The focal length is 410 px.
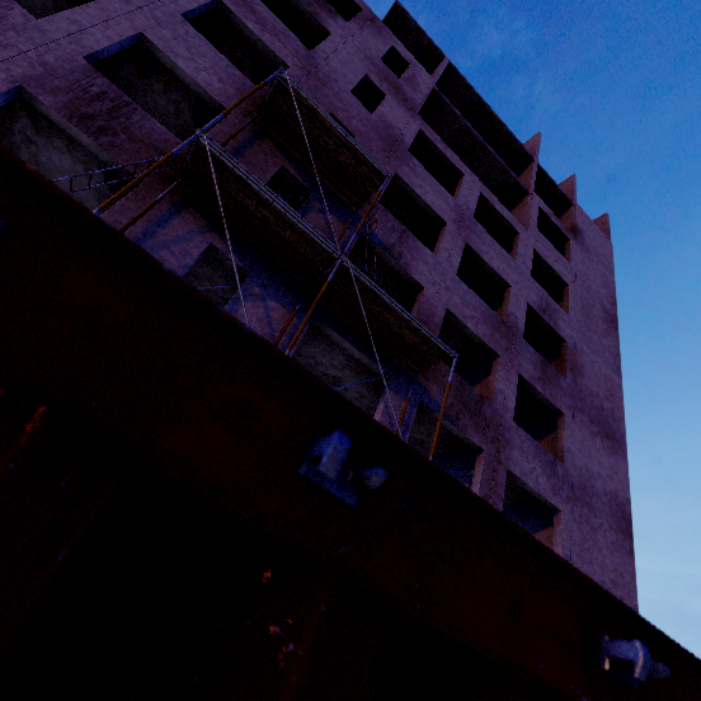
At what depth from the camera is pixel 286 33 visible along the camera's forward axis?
1451 cm

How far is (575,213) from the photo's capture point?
25900 millimetres

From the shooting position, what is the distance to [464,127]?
2142cm

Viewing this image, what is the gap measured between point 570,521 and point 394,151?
15.0 meters

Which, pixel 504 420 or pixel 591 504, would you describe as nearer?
pixel 504 420

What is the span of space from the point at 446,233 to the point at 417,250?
2.35 m

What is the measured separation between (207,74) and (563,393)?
1703 centimetres

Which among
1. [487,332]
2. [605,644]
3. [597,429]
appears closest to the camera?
[605,644]

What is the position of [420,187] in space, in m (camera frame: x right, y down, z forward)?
(2.80, -6.48, 16.18)

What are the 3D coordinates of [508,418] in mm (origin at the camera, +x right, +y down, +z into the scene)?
(5456, 2343, 14224)

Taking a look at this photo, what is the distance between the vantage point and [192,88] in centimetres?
1140

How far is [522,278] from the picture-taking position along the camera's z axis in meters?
18.5

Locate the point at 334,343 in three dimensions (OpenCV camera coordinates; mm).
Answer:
(-477, -212, 12201)

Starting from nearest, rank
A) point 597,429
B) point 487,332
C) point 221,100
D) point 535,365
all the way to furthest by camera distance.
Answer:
point 221,100, point 487,332, point 535,365, point 597,429

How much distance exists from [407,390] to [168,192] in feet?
26.2

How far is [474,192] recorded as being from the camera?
1870cm

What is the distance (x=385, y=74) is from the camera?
17.7 meters

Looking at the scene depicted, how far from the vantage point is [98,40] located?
9.82 metres

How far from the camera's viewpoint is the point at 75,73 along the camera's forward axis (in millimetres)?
9156

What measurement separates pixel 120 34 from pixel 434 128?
16.1 m

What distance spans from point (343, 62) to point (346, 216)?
25.6ft

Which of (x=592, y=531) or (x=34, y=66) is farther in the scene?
(x=592, y=531)

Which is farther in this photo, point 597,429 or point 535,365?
point 597,429
